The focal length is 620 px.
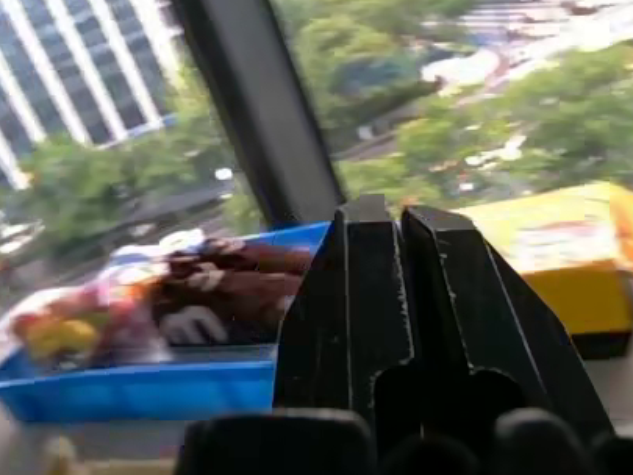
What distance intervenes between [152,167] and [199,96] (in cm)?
15.7

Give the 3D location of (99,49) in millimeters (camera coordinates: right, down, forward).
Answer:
(-331, -288, 940)

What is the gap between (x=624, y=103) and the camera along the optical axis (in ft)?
2.35

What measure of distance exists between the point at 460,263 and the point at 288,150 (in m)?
0.86

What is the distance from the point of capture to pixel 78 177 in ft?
3.46

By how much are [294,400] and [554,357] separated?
1.14 inches

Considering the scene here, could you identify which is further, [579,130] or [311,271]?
[579,130]

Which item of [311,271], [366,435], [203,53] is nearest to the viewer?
[366,435]

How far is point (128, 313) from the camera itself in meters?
0.62

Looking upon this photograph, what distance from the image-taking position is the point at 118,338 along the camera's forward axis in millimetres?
617

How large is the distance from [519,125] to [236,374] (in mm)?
504

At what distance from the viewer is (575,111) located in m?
0.74

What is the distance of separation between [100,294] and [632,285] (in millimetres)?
502

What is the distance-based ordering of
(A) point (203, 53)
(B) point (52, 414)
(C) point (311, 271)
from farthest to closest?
(A) point (203, 53) > (B) point (52, 414) > (C) point (311, 271)

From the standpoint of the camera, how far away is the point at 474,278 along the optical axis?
7.7 centimetres

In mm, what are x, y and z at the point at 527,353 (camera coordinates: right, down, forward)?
(23, 13, 68)

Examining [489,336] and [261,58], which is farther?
[261,58]

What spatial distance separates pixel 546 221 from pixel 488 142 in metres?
0.34

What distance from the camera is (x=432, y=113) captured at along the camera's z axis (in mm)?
809

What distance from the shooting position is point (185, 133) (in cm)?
94.8

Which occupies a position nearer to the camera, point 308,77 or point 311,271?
point 311,271

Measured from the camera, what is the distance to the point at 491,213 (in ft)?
1.76

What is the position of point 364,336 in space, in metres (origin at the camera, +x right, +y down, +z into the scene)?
(0.005, 0.011, 0.069)
